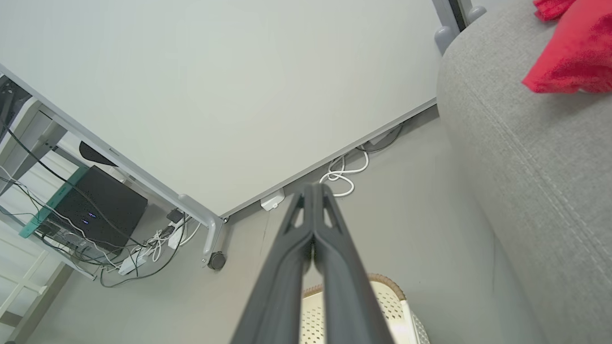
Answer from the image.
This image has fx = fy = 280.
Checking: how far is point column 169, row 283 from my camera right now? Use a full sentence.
Point column 169, row 283 is at a depth of 1137 mm.
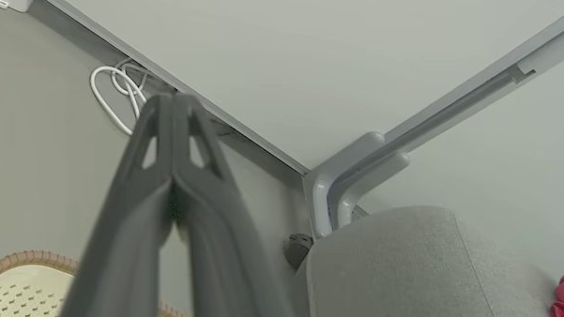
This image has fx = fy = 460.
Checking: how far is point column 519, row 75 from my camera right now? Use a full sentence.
Point column 519, row 75 is at a depth of 848 mm.
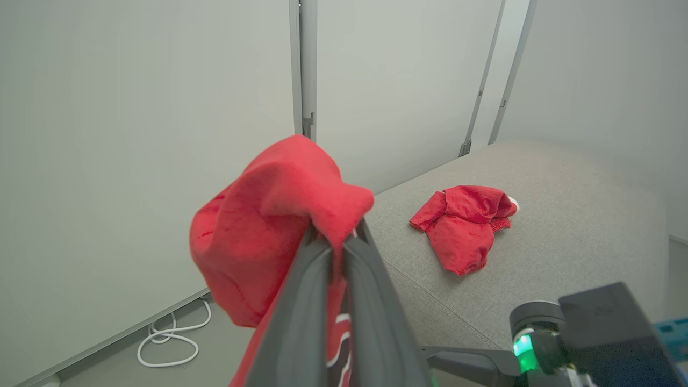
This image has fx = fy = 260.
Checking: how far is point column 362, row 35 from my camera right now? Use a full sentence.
Point column 362, row 35 is at a depth of 726 mm.
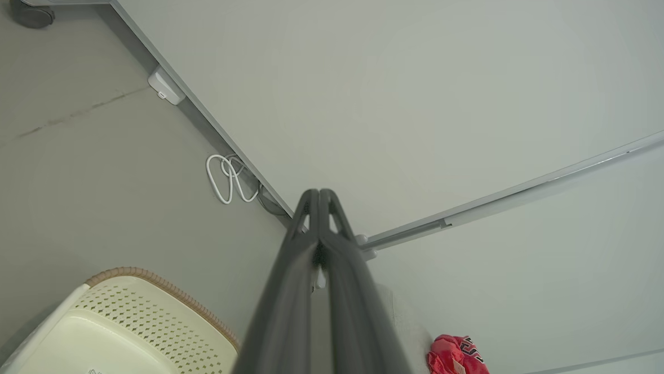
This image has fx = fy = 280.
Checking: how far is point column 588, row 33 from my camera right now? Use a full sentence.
Point column 588, row 33 is at a depth of 549 mm.
